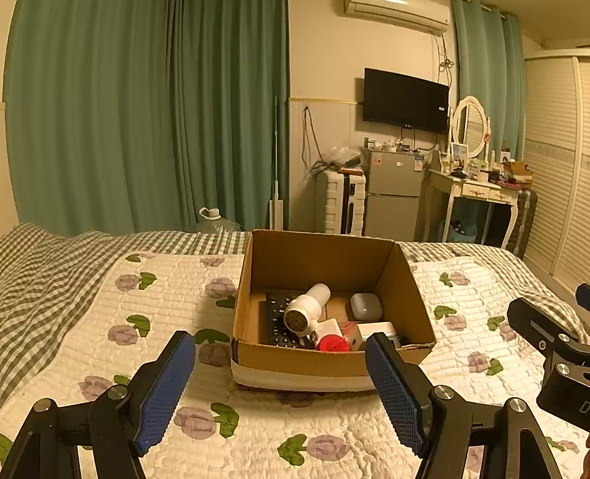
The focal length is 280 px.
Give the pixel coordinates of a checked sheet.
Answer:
(14, 297)

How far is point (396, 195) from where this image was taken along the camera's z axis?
1874 millimetres

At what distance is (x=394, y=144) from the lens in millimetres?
1868

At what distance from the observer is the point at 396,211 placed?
1916mm

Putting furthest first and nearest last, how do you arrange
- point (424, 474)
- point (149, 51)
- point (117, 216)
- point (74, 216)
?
point (149, 51) > point (117, 216) > point (74, 216) > point (424, 474)

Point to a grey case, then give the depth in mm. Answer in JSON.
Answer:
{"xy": [366, 306], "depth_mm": 413}

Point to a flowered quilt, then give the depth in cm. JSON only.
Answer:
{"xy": [179, 297], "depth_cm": 41.2}

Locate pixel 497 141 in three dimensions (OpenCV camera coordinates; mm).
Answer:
(1825, -914, 1950)

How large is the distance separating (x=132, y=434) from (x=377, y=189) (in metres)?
1.932

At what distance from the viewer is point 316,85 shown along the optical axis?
1971 mm

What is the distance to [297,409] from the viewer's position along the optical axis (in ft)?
0.927

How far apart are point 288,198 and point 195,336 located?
2007mm

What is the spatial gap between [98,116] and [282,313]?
4.502ft

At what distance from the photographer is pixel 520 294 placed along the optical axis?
0.454 meters

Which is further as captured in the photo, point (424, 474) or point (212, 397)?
point (212, 397)

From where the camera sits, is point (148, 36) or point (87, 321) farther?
point (148, 36)

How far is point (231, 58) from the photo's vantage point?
1.899 meters

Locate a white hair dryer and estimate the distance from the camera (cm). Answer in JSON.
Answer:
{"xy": [305, 308], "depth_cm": 35.2}

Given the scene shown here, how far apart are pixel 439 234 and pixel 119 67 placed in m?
2.484

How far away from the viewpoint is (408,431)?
0.070 m

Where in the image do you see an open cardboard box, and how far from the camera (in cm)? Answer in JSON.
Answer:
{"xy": [409, 288], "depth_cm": 34.8}

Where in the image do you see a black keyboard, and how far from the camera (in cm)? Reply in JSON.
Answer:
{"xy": [274, 320], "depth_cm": 37.3}

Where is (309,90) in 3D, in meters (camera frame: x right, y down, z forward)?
(0.129, -1.164, 1.990)
